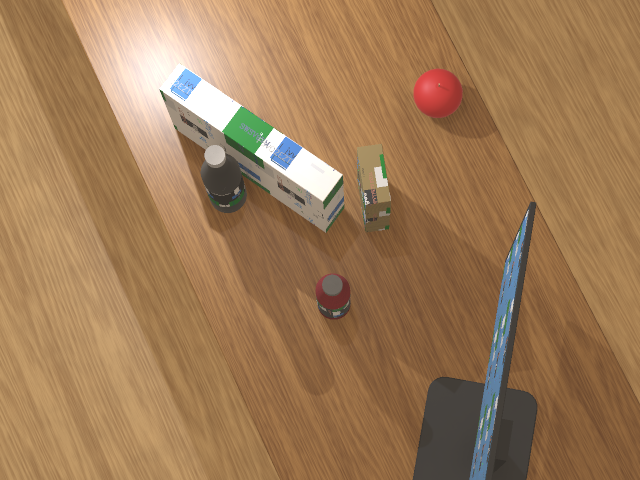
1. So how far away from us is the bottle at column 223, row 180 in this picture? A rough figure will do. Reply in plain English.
I'd estimate 2.3 m.
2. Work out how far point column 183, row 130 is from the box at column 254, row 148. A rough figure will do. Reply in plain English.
Approximately 0.2 m.
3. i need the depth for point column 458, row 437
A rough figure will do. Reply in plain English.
Approximately 2.4 m.
